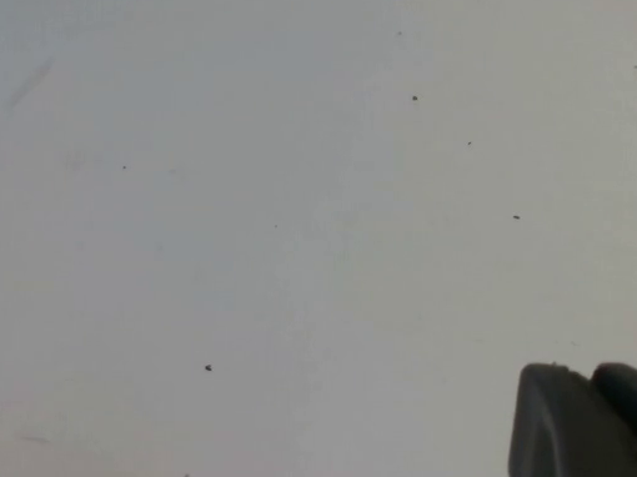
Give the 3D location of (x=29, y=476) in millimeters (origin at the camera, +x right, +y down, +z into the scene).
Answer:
(-99, 82, 255)

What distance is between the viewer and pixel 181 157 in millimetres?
380

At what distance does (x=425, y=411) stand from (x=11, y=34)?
34.2cm

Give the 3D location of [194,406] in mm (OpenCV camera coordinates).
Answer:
(-45, 61, 272)

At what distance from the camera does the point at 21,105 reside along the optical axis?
406 millimetres

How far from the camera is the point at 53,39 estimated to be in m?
0.450

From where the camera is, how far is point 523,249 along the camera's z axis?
326 millimetres

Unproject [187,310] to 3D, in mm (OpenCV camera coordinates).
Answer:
(-54, 30, 307)

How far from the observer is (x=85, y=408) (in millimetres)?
274

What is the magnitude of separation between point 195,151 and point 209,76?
6.8 centimetres

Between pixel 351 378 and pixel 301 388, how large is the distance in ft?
0.062

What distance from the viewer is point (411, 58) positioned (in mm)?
448

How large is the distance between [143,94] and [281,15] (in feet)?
0.385

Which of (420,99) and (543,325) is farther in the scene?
(420,99)

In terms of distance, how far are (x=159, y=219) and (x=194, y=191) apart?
24mm

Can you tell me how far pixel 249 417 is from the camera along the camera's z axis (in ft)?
0.878

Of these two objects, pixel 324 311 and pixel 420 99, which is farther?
pixel 420 99

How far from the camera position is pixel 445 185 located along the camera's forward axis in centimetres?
36.1

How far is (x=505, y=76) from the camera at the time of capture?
16.95 inches

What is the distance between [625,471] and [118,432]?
216 mm

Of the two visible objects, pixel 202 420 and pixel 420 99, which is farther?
pixel 420 99
